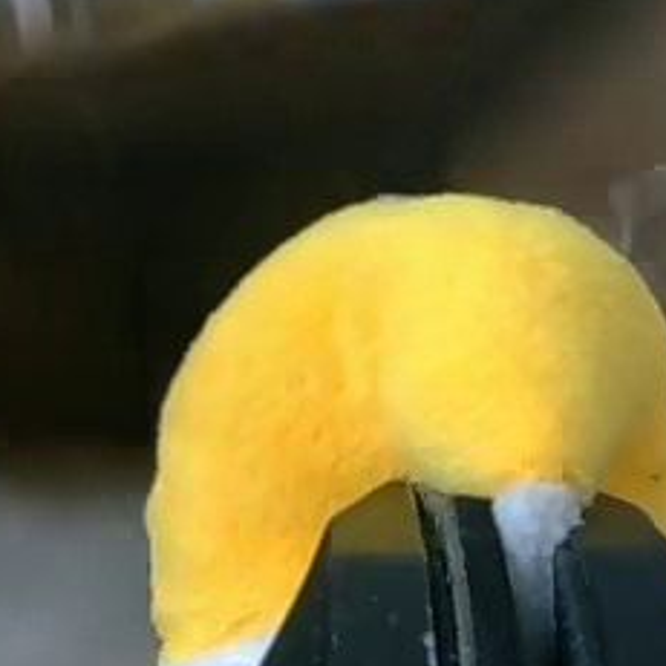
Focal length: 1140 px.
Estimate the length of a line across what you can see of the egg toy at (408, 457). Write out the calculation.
Actual size ≈ 5.5 cm
Endpoints: (154, 615), (657, 304)
Size in the image = √((657 - 154)² + (615 - 304)²) = 591 px
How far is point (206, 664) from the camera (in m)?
0.100
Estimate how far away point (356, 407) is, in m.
0.098
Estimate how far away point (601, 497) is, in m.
0.090
